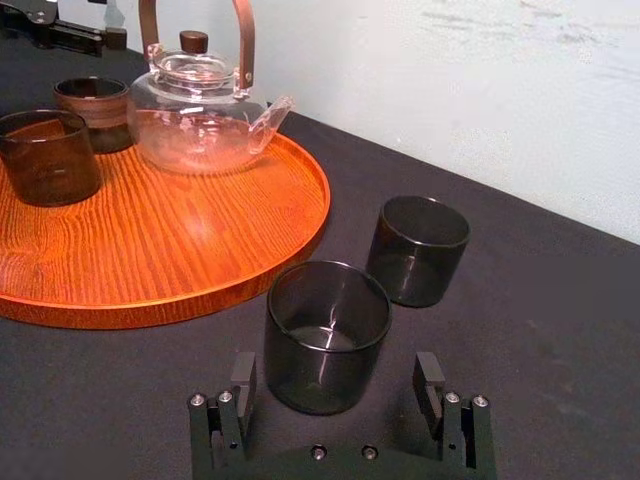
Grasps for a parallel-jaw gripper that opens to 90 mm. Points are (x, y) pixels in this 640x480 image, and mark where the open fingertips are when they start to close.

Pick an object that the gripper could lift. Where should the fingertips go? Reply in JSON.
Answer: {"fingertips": [[248, 319], [400, 353]]}

